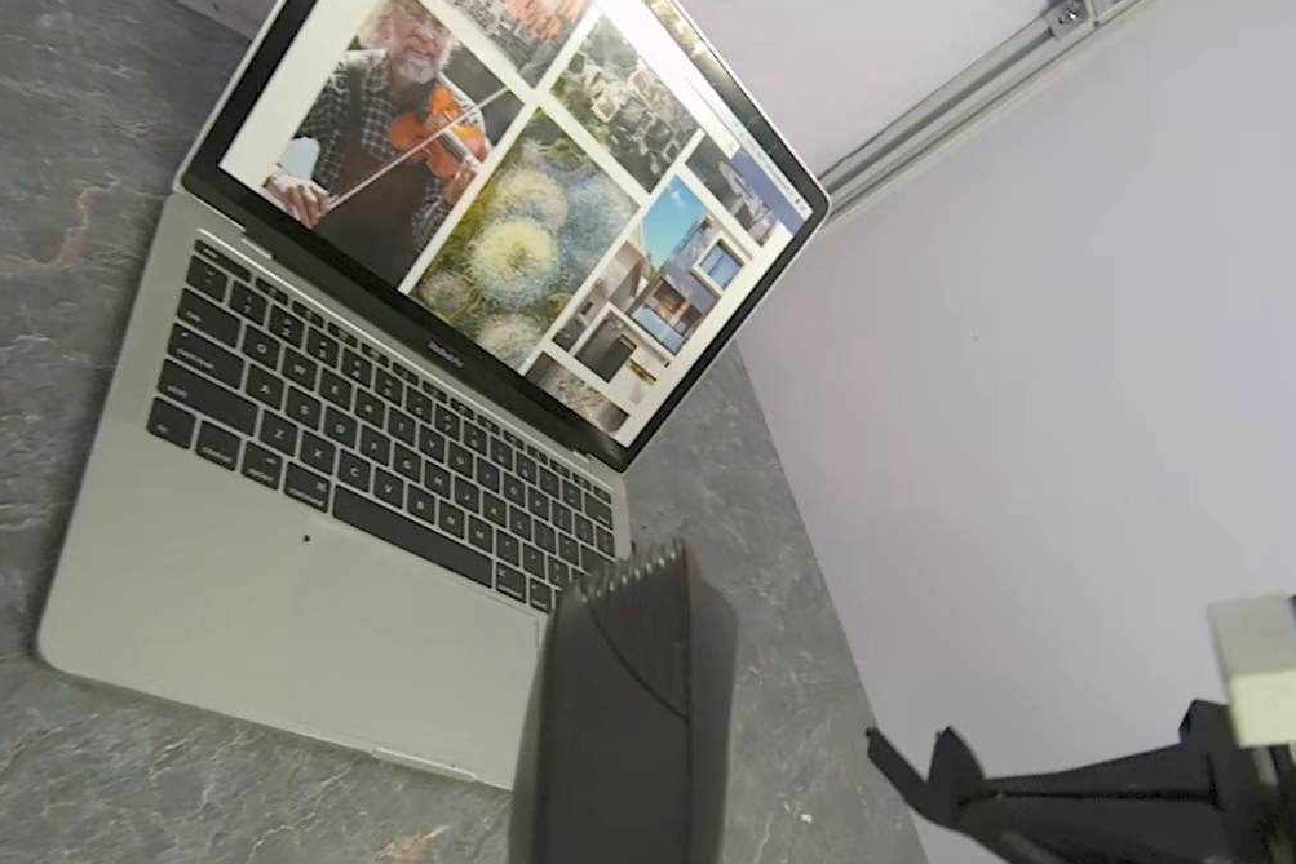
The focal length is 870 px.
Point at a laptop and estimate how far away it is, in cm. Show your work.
Pixel: (487, 208)
Endpoints: (182, 167), (658, 427)
Apparent span = sqrt((658 - 182)^2 + (427 - 167)^2) = 542 px
Actual span ≈ 29.8 cm
Depth = focal length * actual span / apparent span = 870 * 29.8 / 542 = 47.8 cm
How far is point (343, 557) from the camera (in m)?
0.378
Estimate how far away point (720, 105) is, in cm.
46.3
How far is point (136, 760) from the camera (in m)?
0.290
